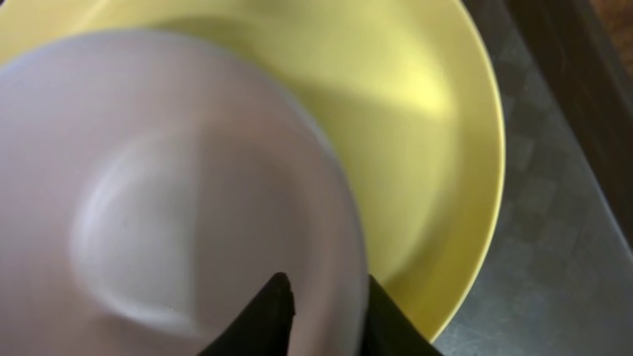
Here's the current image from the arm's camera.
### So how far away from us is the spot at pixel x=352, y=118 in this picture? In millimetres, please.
122 mm

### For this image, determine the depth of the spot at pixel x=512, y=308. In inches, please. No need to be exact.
5 in

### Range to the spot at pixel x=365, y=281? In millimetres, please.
87 mm

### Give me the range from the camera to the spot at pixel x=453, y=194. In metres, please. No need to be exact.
0.11 m

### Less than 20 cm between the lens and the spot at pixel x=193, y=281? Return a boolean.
True

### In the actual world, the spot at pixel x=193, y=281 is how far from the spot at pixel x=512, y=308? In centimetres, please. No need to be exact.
12 cm

